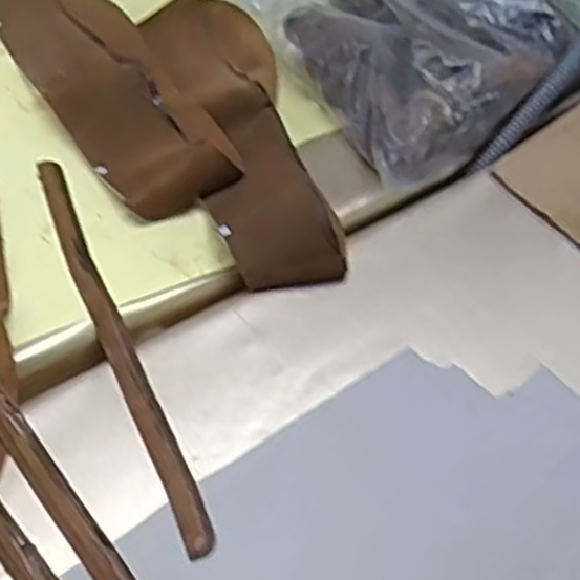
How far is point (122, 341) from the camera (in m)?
0.53
